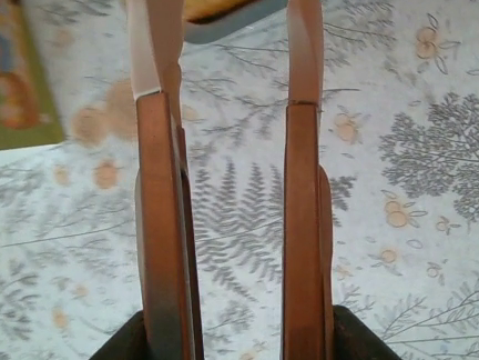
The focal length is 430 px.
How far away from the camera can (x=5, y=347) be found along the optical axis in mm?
408

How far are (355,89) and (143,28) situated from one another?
0.184m

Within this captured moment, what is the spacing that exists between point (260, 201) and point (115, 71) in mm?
139

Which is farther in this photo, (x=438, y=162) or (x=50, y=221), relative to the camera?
(x=50, y=221)

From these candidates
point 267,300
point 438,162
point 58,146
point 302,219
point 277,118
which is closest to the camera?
point 302,219

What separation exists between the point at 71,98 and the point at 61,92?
0.010 metres

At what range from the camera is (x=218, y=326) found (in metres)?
0.316

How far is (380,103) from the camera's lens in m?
0.249

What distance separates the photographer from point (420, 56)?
0.237m

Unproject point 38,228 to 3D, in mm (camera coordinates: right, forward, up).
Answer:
(-172, 364, -41)

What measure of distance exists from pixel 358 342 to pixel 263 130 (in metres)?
0.212

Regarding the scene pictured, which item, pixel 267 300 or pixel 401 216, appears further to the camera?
pixel 267 300

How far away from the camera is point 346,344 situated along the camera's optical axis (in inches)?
2.95

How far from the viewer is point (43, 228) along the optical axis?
0.362 m

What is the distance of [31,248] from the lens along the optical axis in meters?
0.371

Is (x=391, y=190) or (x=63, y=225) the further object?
(x=63, y=225)

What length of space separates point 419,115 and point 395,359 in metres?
0.201

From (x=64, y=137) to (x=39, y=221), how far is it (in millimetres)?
81

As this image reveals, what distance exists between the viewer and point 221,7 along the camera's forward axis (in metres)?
0.254

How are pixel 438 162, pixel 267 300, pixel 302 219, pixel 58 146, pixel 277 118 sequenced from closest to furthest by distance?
1. pixel 302 219
2. pixel 438 162
3. pixel 277 118
4. pixel 267 300
5. pixel 58 146

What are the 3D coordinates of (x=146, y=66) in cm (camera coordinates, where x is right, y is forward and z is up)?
(-1.9, 9.0, 2.4)

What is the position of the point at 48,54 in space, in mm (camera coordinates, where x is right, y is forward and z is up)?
(-146, 327, 95)

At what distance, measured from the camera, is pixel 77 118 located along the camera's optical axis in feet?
1.076
